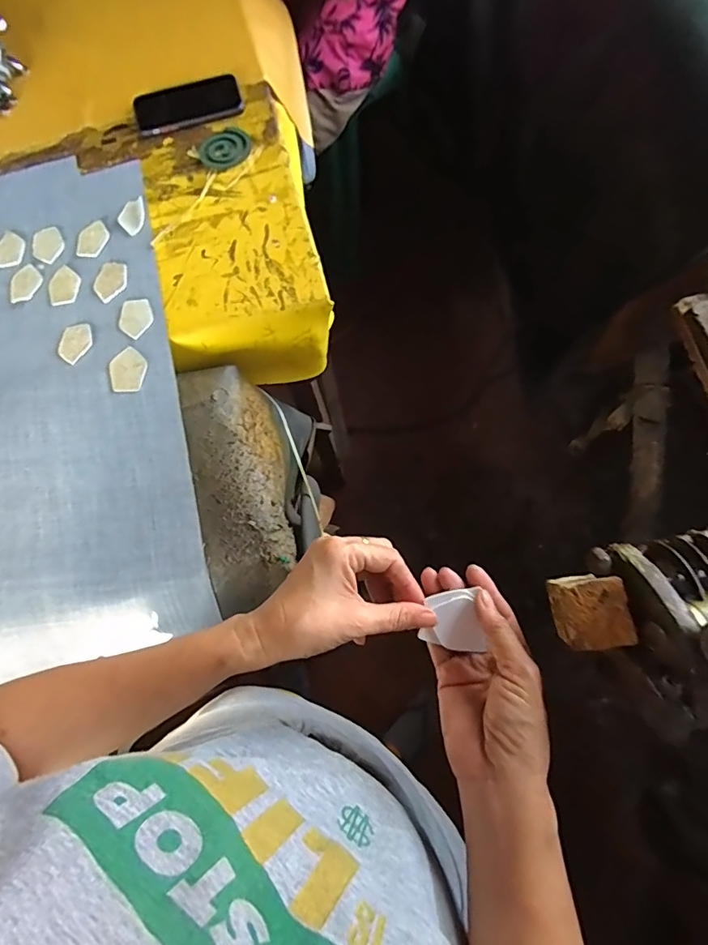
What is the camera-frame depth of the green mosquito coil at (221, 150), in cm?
64.8
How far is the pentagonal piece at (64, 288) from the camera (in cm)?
58.5
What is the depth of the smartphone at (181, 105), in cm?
66.9
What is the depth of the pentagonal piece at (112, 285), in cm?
58.1
